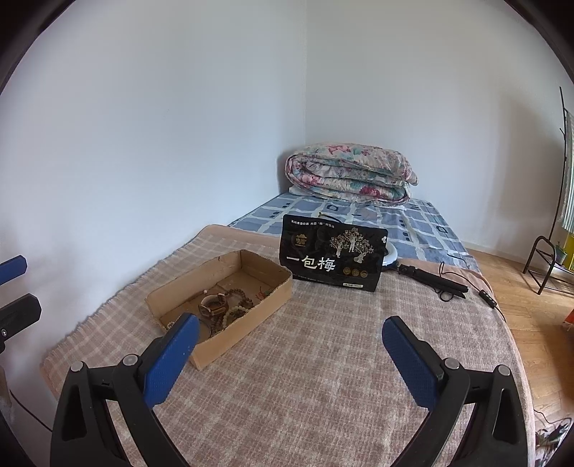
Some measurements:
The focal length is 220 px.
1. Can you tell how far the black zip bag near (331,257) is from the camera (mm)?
493 mm
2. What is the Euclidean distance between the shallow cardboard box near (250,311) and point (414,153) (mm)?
1606 mm
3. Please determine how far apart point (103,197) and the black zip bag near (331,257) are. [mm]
555 mm
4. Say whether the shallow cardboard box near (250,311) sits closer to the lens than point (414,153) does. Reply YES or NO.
YES
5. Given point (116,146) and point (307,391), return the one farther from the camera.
Point (116,146)
